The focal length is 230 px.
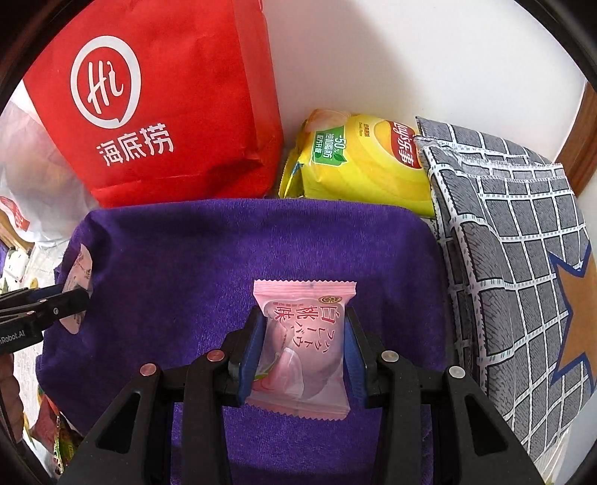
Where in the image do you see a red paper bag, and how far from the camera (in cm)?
[160, 112], 11.1 cm

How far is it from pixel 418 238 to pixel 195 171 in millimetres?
174

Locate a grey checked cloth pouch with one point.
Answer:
[521, 260]

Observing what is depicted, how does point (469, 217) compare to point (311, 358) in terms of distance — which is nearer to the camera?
point (311, 358)

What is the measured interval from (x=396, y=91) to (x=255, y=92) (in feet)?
0.54

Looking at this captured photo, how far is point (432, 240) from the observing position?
142 mm

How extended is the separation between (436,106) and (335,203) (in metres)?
0.19

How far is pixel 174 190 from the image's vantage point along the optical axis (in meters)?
0.18

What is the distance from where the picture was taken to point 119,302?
156mm

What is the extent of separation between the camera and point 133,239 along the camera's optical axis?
0.18m

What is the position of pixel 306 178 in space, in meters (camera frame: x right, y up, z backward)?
(0.003, 0.060, -0.176)

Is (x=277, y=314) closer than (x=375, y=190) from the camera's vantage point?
Yes

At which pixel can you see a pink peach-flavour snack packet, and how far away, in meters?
(303, 347), 0.097 meters

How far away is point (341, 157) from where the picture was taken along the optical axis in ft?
0.57

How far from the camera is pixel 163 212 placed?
0.17m

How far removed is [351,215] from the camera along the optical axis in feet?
0.51

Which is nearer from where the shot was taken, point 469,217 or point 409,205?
point 469,217

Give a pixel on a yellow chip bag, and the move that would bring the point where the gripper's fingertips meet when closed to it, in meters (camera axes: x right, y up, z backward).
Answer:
[357, 160], offset (0.043, 0.112, -0.044)

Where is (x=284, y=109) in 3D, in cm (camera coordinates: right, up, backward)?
(-2.0, 16.0, -21.9)

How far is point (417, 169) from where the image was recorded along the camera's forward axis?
0.18 meters

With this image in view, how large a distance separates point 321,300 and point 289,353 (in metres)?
0.03
